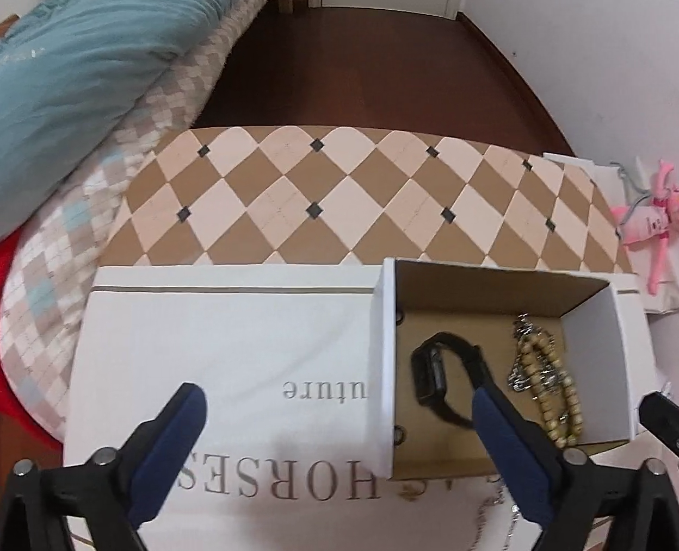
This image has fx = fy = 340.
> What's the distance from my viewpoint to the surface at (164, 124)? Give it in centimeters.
Around 36 cm
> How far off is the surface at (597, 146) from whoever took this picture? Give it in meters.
Around 0.80 m
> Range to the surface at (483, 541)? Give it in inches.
Around 7 in
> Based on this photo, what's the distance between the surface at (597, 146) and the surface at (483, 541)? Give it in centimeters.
Around 116 cm
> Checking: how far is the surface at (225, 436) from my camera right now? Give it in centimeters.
Around 20 cm
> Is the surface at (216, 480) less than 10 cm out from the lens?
No
